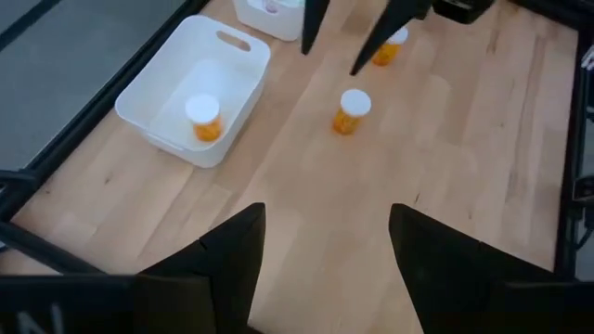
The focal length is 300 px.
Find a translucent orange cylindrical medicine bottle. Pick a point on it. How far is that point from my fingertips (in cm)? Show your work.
Where the fingertips would meet: pixel (327, 222), depth ≈ 11.0 cm
Translucent orange cylindrical medicine bottle: pixel (355, 101), depth ≈ 43.8 cm
Ahead = object depth - fingertip depth = 43.8 - 11.0 = 32.8 cm
Right of the fingertips ≈ 7.2 cm
Down from the fingertips ≈ -11.9 cm
Total distance = sqrt(ahead^2 + right^2 + down^2) = sqrt(32.8^2 + 7.2^2 + (-11.9)^2) = 35.6 cm
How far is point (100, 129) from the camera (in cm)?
42.9
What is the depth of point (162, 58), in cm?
41.0
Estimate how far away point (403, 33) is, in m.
0.502
